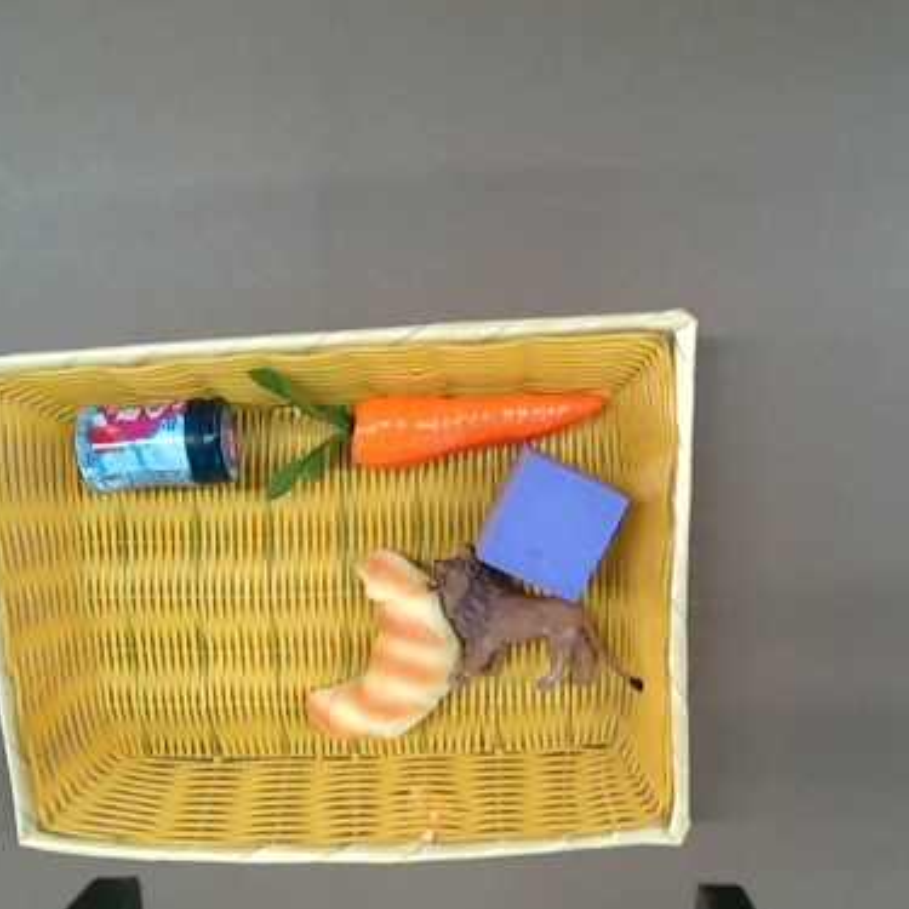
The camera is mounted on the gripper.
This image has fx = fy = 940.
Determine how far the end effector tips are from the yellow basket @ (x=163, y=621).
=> Roughly 44.7 cm.
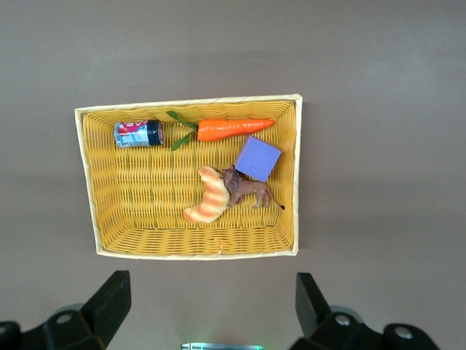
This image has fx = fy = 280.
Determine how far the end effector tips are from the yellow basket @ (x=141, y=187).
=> Roughly 44.2 cm.
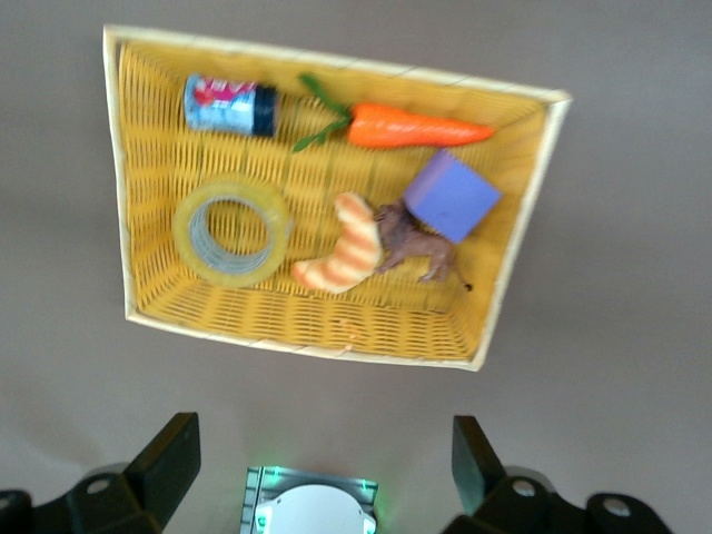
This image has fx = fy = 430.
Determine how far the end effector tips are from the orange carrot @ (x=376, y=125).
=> Roughly 30.4 cm.
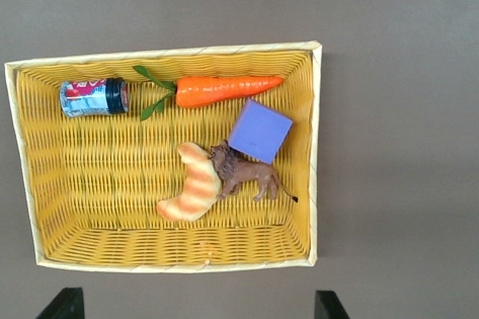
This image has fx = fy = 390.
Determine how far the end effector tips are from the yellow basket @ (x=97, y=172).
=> Roughly 44.3 cm.
